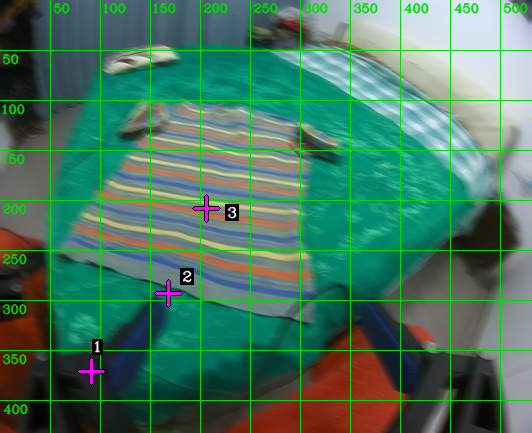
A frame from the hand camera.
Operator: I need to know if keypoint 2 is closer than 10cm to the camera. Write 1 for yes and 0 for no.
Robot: 0
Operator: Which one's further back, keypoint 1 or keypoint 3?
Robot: Keypoint 3.
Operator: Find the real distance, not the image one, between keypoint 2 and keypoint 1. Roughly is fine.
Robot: 21cm.
